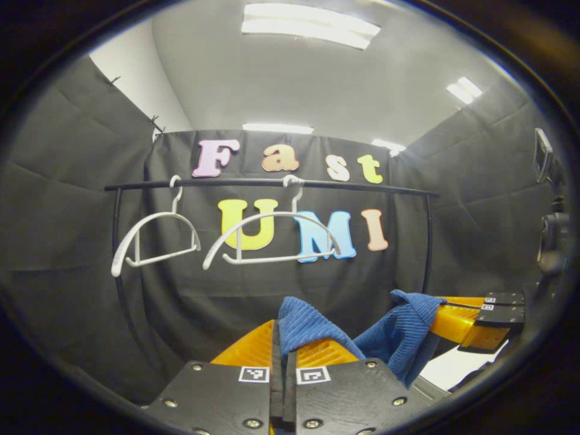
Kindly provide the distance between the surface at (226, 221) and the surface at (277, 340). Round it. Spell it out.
ninety-six centimetres

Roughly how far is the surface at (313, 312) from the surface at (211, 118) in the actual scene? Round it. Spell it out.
three hundred twenty-two centimetres

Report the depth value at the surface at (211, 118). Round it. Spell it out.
two hundred forty-seven centimetres

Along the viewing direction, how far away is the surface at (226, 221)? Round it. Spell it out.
one hundred centimetres

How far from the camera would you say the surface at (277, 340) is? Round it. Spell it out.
ten centimetres

